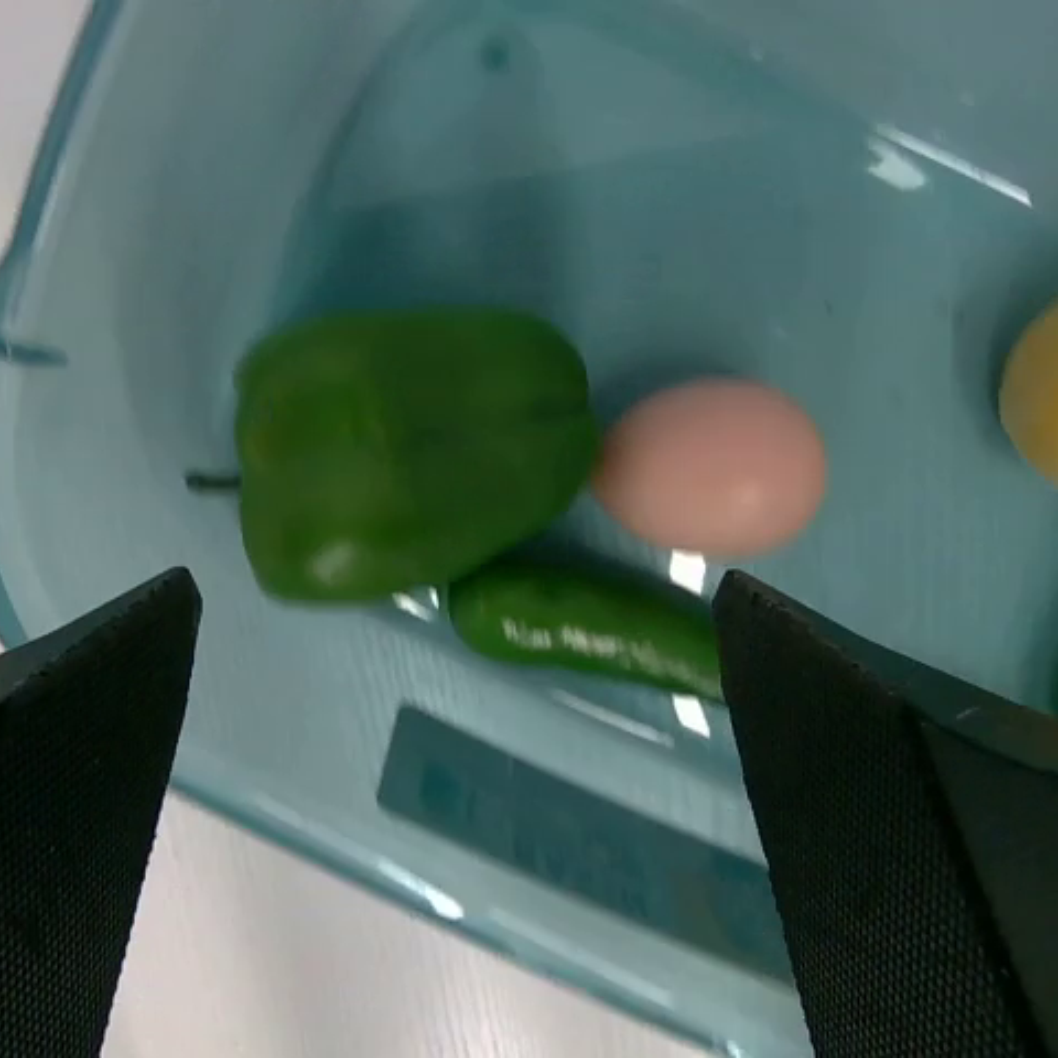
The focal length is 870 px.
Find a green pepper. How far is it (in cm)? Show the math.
Position in the image: (408, 441)
Edge pixels: (241, 465), (598, 442)
Span in the image = sqrt((598 - 241)^2 + (465 - 442)^2) = 358 px
Actual span ≈ 9.0 cm
Depth = focal length * actual span / span in the image = 870 * 9.0 / 358 = 21.9 cm
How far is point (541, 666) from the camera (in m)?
0.243
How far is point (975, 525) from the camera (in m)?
0.249
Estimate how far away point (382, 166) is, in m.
0.239
